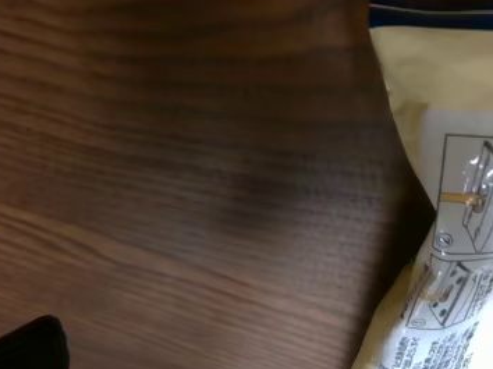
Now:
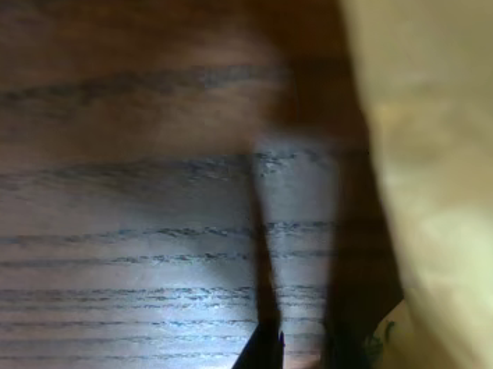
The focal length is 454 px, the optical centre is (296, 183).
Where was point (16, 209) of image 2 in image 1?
[310, 138]
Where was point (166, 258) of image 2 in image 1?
[365, 175]
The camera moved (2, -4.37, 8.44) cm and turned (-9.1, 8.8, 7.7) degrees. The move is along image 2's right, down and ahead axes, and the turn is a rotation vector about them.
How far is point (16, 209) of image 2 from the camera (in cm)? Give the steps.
Match in image 1: (310, 138)
Lens distortion: small
Corrected for the turn = (310, 138) rotated by (9.1, -8.8, -7.7) degrees = (228, 66)
Parallax in x = 228 - 16 = 212 px
Pixels from centre = 228 - 296 = -68 px
Depth = (focal length * move right - pixels from centre * move ahead) / parallax = (454 * 2 - (-68) * 8.44) / 212 = (908 - (-573.92)) / 212 = 1481.92 / 212 = 7.0 cm
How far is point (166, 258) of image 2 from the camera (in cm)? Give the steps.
Match in image 1: (365, 175)
Lens distortion: small
Corrected for the turn = (365, 175) rotated by (9.1, -8.8, -7.7) degrees = (289, 98)
Parallax in y = 98 - 258 = -160 px
Pixels from centre = 98 - 183 = -85 px
Depth = (focal length * move down - pixels from centre * move ahead) / parallax = (454 * (-4.37) - (-85) * 8.44) / (-160) = (-1983.98 - (-717.4)) / (-160) = -1266.58 / (-160) = 7.9 cm
